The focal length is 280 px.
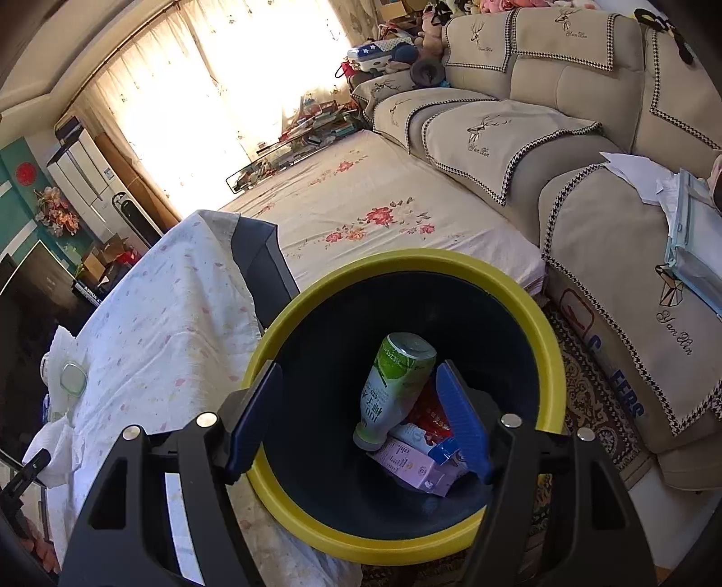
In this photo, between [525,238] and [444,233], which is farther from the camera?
[444,233]

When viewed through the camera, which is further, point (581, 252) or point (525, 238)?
point (525, 238)

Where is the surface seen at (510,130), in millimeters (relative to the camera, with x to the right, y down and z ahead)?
(485, -525, 674)

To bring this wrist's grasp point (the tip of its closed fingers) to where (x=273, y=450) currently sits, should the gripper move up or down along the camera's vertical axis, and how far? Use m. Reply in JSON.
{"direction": "down", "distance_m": 0.087}

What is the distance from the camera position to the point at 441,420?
0.274 metres

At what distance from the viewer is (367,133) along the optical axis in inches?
76.42

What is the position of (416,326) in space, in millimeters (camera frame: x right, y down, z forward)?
(57, 31, 269)

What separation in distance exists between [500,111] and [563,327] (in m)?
0.811

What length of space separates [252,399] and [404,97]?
1.696 meters

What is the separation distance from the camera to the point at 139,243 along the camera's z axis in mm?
1865

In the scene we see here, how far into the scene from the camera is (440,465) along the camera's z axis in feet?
0.773

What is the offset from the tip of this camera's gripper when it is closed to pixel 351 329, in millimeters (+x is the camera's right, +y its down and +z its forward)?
(-8, -3, 141)

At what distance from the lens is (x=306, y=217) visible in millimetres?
1367

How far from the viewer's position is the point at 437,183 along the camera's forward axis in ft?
3.713

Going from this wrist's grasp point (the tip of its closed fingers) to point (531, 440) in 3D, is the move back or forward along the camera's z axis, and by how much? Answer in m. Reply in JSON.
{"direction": "back", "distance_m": 0.068}

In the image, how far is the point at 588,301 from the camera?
0.556 metres

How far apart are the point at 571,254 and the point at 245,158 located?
2.719 metres

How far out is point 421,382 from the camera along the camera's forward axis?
27.2 centimetres

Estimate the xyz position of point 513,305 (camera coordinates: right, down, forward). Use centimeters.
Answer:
(10.6, 0.6, 16.9)

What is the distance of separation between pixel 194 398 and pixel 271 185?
82.06 inches

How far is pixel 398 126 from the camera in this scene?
1287 mm

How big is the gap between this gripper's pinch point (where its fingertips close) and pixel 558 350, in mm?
120

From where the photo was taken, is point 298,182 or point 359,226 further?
point 298,182

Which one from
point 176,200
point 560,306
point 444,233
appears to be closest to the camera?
point 560,306

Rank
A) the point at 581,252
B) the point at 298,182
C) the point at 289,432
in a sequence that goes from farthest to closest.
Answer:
1. the point at 298,182
2. the point at 581,252
3. the point at 289,432

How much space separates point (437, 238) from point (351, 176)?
2.640ft

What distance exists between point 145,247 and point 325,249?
1951 millimetres
